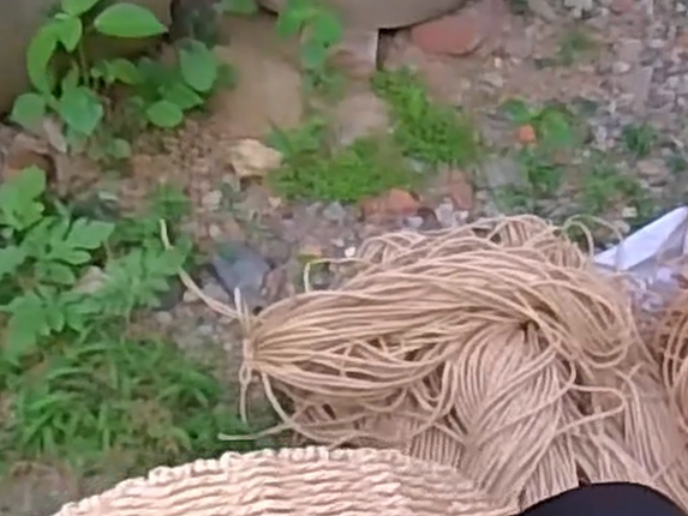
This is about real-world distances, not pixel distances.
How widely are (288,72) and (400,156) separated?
231 millimetres

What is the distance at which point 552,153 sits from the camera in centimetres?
145.9

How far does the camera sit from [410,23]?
166.9 centimetres

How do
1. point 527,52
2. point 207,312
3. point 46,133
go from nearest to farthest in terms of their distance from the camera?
point 207,312 → point 46,133 → point 527,52

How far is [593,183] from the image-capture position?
1.470 meters

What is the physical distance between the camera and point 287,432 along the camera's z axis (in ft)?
3.465

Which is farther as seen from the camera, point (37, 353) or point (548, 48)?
point (548, 48)

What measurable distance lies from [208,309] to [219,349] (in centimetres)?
8.2

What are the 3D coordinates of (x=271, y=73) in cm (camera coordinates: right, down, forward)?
(-10.6, -28.9, 159.5)

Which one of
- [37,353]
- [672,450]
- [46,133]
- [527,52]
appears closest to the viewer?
[672,450]

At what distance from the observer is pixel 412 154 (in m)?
1.502

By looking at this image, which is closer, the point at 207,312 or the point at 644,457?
the point at 644,457

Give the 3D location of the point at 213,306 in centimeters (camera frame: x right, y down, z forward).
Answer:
(-16.3, 6.6, 126.4)

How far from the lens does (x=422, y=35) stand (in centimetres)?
169.9

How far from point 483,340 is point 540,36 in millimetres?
916

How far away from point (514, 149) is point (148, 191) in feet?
1.780

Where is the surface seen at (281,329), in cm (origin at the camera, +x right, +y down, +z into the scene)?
(-6.1, 7.6, 100.6)

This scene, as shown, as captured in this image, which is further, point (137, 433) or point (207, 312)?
point (207, 312)

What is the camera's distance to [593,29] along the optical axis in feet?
5.913

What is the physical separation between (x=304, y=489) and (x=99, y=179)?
1094 millimetres

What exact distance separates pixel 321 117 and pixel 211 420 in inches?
22.96

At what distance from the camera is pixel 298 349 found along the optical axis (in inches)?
39.22

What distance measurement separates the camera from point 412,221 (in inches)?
55.18
